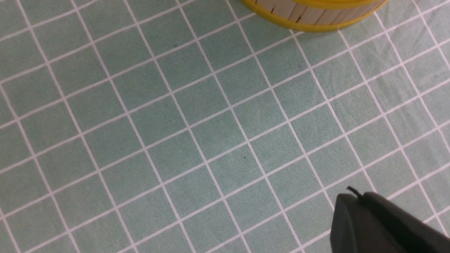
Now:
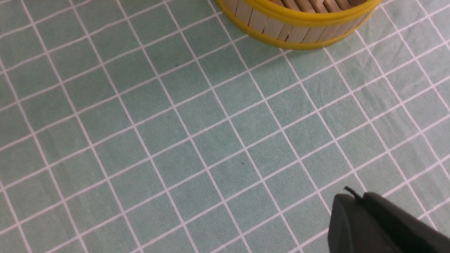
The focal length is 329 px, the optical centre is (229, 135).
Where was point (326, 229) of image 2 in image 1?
[329, 230]
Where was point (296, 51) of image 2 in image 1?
[308, 34]
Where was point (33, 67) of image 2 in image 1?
[15, 44]
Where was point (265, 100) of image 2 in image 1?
[271, 88]
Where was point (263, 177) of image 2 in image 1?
[265, 173]
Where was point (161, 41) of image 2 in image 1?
[158, 18]
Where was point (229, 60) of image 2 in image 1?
[233, 42]
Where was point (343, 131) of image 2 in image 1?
[354, 124]
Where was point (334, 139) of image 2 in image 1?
[344, 133]
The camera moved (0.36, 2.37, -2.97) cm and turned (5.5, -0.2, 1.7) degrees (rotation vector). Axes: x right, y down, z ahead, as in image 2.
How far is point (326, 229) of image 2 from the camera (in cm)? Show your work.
Match in image 1: (329, 230)
Lens distortion: small
Corrected for the turn = (329, 230) rotated by (-5.5, 0.2, -1.7) degrees = (337, 262)
Shift in y = 262 - 229 = 33 px
Pixels from centre = 262 - 135 = 127 px
Depth = (focal length × move down - pixels from centre × move ahead) / shift = (329 × 2.37 - 127 × (-2.97)) / 33 = (779.73 - (-377.19)) / 33 = 1156.92 / 33 = 35.1 cm
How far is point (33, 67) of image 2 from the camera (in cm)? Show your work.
Match in image 1: (15, 44)
Lens distortion: small
Corrected for the turn = (15, 44) rotated by (-5.5, 0.2, -1.7) degrees = (19, 84)
Shift in y = 84 - 67 = 17 px
Pixels from centre = 84 - 135 = -51 px
Depth = (focal length × move down - pixels from centre × move ahead) / shift = (329 × 2.37 - (-51) × (-2.97)) / 17 = (779.73 - 151.47) / 17 = 628.26 / 17 = 37.0 cm
